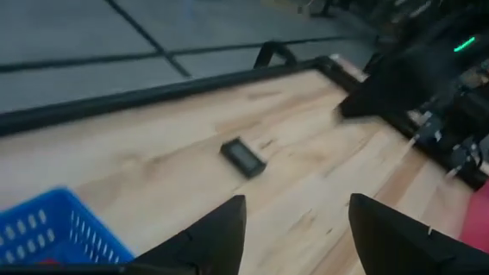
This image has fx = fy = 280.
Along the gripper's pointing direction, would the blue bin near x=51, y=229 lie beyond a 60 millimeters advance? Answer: Yes
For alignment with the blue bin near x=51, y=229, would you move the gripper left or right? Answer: left
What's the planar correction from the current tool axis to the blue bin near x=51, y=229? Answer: Left: 203 millimeters / down: 83 millimeters
